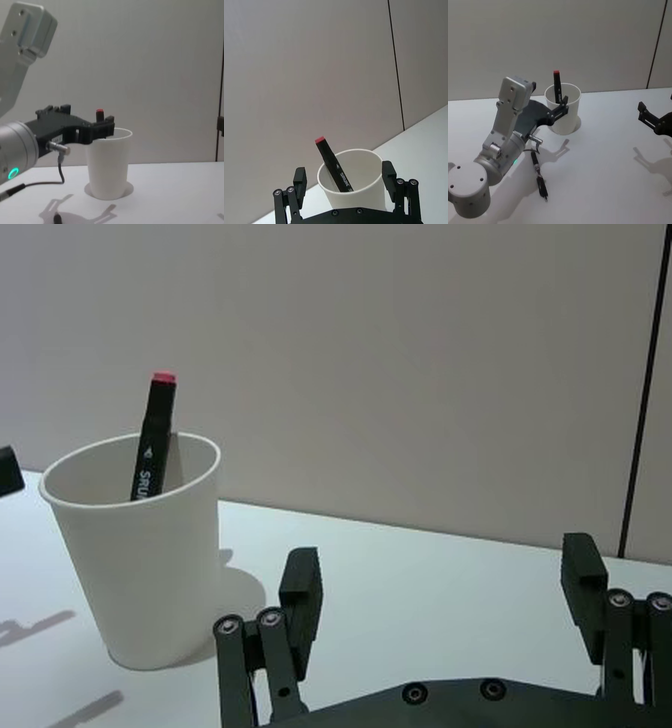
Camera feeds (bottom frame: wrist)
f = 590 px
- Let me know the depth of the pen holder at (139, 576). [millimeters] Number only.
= 302
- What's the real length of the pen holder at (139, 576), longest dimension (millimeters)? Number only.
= 132
